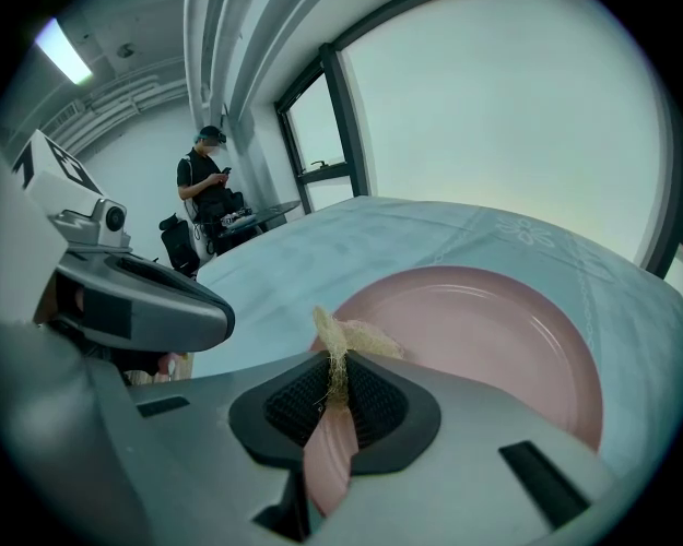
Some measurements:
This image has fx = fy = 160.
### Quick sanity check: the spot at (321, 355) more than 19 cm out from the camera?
no

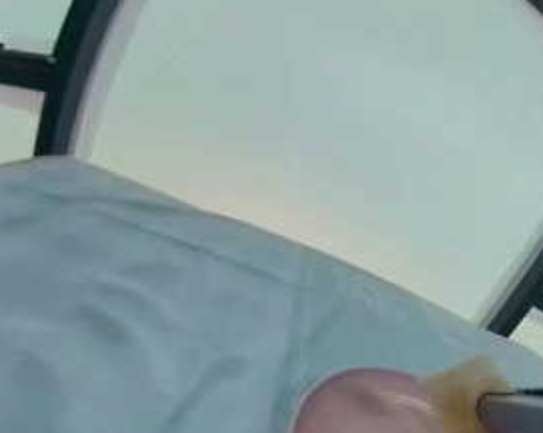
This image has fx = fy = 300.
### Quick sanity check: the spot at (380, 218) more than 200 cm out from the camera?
no

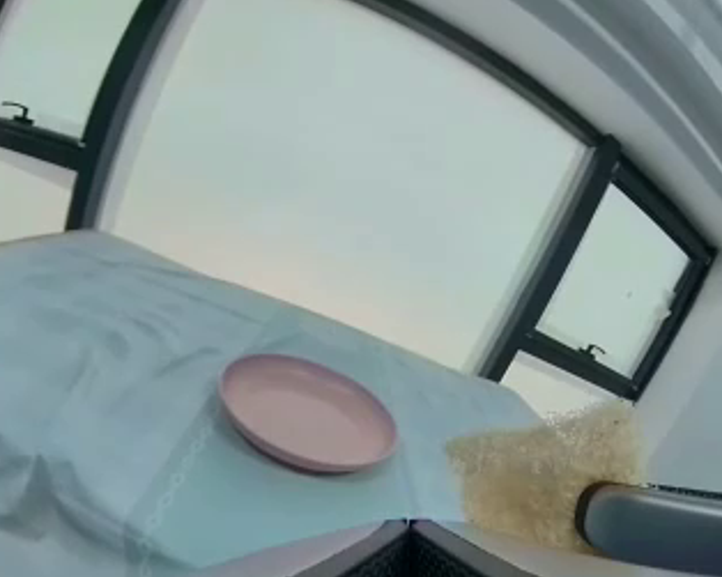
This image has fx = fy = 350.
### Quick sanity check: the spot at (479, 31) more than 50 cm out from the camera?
yes

